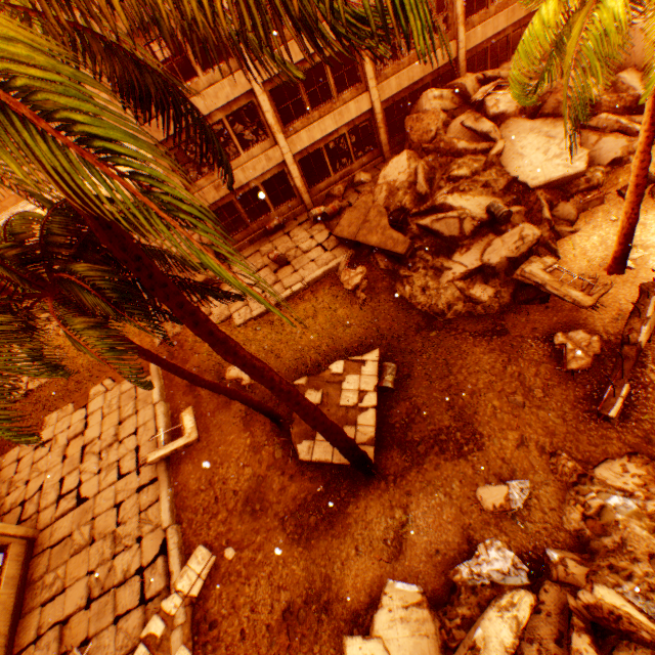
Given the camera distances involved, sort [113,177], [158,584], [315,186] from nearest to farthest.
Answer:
[113,177] < [158,584] < [315,186]

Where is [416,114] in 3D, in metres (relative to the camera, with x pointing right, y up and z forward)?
(4.37, 10.54, 16.17)

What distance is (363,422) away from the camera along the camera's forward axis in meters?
9.39

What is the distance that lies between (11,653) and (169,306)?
12245 mm

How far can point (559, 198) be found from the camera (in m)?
12.4

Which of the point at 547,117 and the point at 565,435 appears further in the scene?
the point at 547,117

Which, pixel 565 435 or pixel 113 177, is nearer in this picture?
pixel 113 177

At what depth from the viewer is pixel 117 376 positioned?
15484 mm

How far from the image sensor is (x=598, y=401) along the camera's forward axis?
25.0 ft

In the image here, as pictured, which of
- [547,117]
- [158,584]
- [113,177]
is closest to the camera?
[113,177]

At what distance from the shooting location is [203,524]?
9.66 meters

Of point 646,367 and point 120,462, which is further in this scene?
point 120,462

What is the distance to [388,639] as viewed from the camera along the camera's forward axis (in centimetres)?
619

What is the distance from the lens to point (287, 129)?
1490cm

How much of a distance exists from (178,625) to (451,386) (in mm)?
9354

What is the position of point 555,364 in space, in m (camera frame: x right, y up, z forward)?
(6.03, -0.99, 8.67)

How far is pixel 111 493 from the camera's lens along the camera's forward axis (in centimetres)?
1137

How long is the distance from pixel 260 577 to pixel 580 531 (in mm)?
7250

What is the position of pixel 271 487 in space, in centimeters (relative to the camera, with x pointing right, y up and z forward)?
(-159, -455, 931)

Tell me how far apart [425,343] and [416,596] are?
669cm

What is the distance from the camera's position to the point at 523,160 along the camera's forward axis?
13148 mm

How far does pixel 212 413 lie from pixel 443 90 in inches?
695

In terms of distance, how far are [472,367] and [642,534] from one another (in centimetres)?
475
